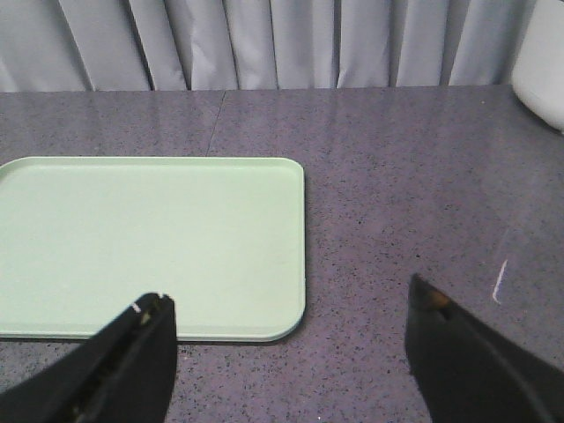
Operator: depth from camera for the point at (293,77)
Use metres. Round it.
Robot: roughly 0.73 metres
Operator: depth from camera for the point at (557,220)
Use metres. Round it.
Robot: roughly 0.45 metres
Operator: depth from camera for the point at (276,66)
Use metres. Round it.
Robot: roughly 0.73 metres
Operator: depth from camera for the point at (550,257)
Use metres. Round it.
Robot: roughly 0.41 metres
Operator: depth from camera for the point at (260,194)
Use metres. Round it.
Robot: roughly 0.50 metres
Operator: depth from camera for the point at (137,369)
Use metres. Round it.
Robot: roughly 0.09 metres
